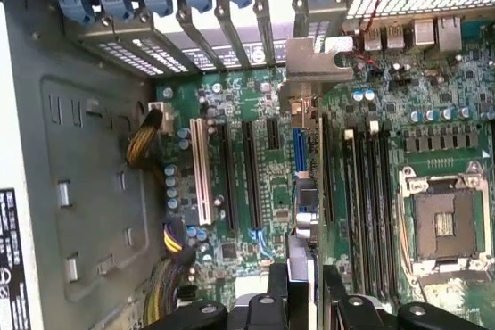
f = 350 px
The estimated width of the bare CPU socket @ column 449, row 218 is 4.8 cm.
The motherboard @ column 420, row 111 is at a depth of 28.8 cm.
The bare CPU socket @ column 449, row 218 sits 29.1 cm from the camera.
The estimated distance from the motherboard @ column 420, row 111 to the bare CPU socket @ column 449, row 218 is 9.3 cm.
